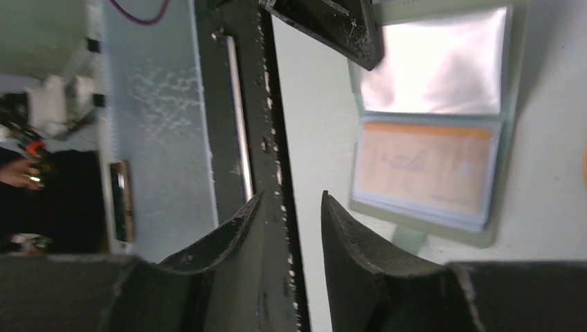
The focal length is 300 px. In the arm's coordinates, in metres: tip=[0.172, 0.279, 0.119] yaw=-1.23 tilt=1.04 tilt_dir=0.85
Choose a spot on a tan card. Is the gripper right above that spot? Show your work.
Tan card: pixel (422, 166)
Going straight down, the gripper lands at: (384, 182)
Error right in the picture: about 0.029 m
Error up in the picture: about 0.014 m
Picture right, in the arm's axes = (cos(yaw), sin(yaw)) = (cos(-1.23), sin(-1.23)) = (0.334, -0.942)
Picture up, in the arm's axes = (-sin(yaw), cos(yaw)) = (0.942, 0.334)
Move = error right * picture right + error up * picture up = 0.029 * (0.334, -0.942) + 0.014 * (0.942, 0.334) = (0.023, -0.023) m
Goal = tip + move = (0.172, 0.279) + (0.023, -0.023) = (0.195, 0.256) m
Length of the move = sqrt(0.023^2 + (-0.023)^2) = 0.033 m
Lined up (within 0.02 m)? 0.033 >= 0.02, so no
